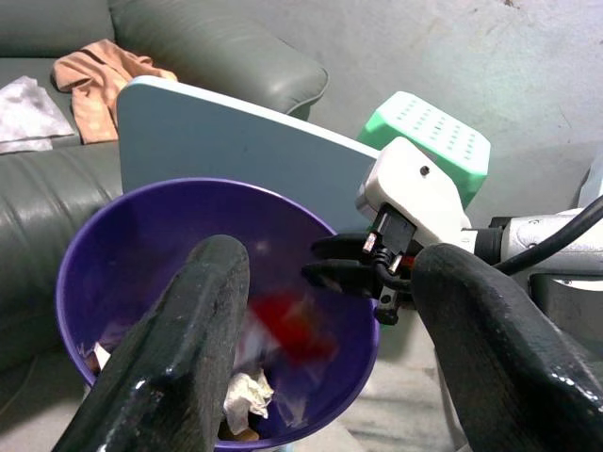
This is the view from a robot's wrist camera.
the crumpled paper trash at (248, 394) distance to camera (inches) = 19.8
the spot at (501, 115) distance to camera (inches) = 37.4
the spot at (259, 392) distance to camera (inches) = 20.2
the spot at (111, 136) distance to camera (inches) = 27.3
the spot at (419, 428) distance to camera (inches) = 38.6
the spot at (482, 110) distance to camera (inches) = 38.2
